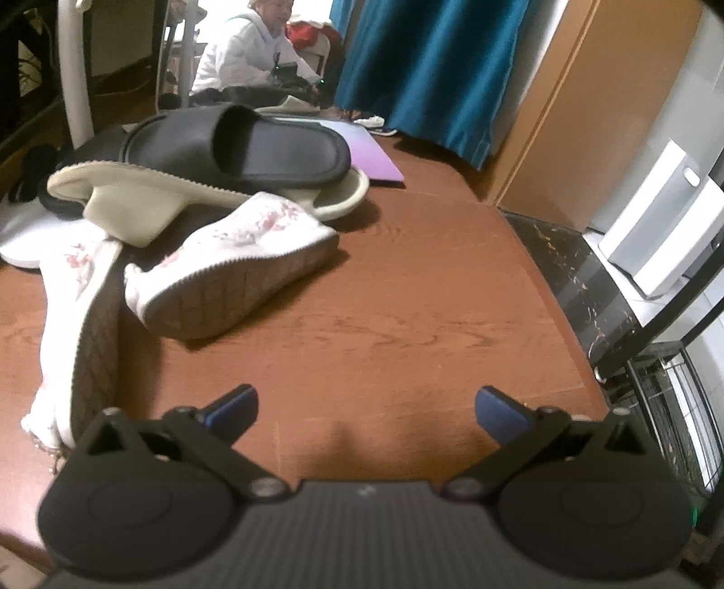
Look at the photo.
> What depth does the camera see the cream slide seen at (136, 200) at?
~0.258 metres
> What depth does the camera see the wooden floor seen at (407, 295) at?
~0.390 metres
> What depth does the camera see the black slide seen at (254, 150) at?
~0.346 metres
> What depth does the camera see the teal curtain seen at (430, 68) at?
~0.502 metres
> What depth does the camera see the spot at pixel (603, 135) at?
~0.457 metres
